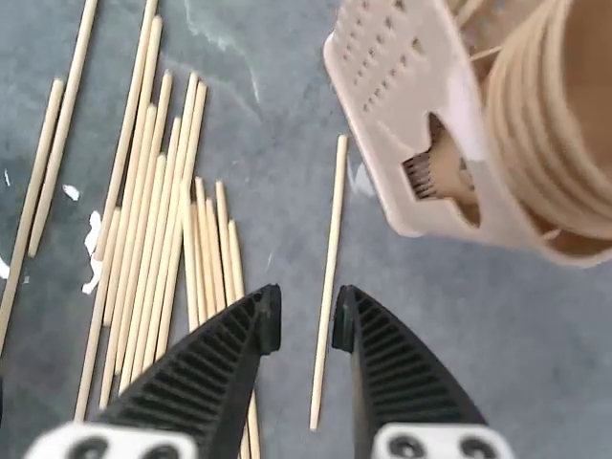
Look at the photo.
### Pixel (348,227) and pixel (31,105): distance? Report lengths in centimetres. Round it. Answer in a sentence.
Measured in 3D, the distance from pixel (348,227) to pixel (31,105) is 21 cm.

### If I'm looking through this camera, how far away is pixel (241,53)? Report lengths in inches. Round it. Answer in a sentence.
The camera sees pixel (241,53) at a depth of 11 in.

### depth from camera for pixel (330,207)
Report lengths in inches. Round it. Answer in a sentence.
Pixel (330,207) has a depth from the camera of 11 in.

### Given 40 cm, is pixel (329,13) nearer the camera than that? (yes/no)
Yes

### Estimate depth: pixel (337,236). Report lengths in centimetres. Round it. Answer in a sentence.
Pixel (337,236) has a depth from the camera of 28 cm.

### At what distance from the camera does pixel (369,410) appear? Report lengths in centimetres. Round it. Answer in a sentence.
In camera coordinates, pixel (369,410) has a depth of 8 cm.

